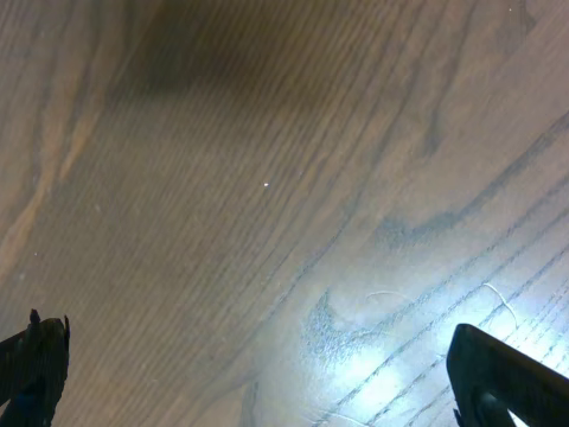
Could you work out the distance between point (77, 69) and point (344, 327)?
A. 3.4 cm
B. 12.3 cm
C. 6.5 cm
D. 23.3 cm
D
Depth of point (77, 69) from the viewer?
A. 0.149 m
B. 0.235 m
B
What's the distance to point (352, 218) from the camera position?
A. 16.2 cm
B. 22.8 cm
B
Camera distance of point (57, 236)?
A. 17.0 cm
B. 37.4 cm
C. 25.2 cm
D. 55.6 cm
C
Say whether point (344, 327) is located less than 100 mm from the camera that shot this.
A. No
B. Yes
A
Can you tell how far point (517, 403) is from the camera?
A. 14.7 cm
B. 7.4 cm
B
